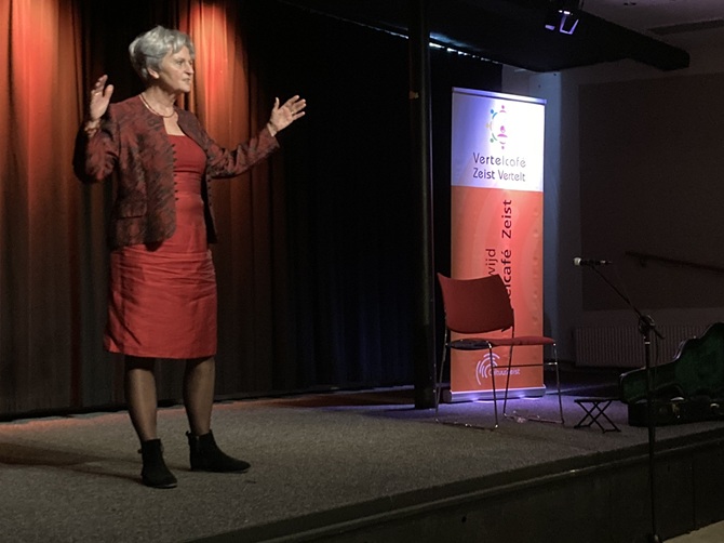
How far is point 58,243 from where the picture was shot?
5395 millimetres

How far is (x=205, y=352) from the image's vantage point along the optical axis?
3109 mm

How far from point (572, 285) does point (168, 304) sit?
6406 millimetres

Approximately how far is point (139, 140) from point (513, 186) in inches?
135

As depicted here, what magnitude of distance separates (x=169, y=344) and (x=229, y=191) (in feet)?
11.2

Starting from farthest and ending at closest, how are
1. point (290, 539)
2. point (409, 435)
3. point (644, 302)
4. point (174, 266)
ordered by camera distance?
point (644, 302) > point (409, 435) > point (174, 266) > point (290, 539)

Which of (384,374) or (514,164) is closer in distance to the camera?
(514,164)

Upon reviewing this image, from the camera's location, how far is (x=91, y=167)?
9.45 ft

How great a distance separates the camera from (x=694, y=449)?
4.30 m

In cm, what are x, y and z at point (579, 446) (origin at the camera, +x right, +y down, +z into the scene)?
(89, 72, 398)

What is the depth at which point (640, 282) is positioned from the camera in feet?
28.1

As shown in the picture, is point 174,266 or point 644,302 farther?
point 644,302

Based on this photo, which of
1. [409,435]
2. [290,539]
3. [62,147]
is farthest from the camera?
[62,147]

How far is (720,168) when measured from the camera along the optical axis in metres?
8.19

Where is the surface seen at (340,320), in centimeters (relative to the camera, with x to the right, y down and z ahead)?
(-15, 36, 704)

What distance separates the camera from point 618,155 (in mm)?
8688

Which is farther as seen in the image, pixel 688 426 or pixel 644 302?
pixel 644 302

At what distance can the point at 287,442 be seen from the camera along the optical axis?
409cm

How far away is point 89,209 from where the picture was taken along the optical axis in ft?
18.4

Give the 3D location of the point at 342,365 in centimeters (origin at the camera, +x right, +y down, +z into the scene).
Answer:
(-14, 68, 701)

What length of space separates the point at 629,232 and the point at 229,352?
4.09m

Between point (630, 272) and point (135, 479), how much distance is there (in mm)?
6286

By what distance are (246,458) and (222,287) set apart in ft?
8.78
